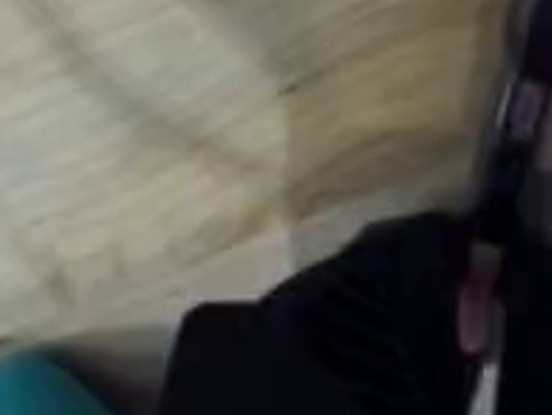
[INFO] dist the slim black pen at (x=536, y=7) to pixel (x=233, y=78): 56 millimetres
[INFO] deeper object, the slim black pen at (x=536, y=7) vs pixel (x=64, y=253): Pixel (x=64, y=253)
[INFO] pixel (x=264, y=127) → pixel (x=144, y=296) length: 47 millimetres
